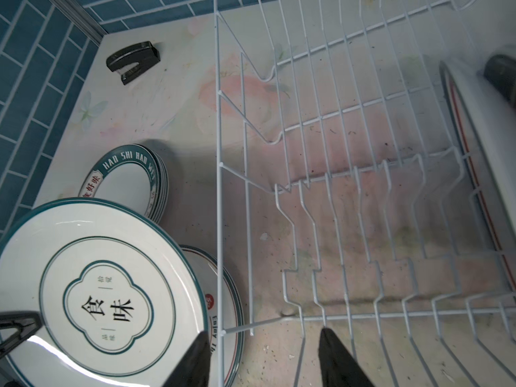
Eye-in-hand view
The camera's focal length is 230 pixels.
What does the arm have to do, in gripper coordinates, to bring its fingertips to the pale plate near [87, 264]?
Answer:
15.0 cm to the left, then 4.0 cm down, then 9.7 cm forward
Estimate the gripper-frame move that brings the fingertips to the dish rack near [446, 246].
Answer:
19.7 cm to the right, then 5.1 cm down, then 13.5 cm forward
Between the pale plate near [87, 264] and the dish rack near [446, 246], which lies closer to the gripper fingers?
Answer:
the pale plate
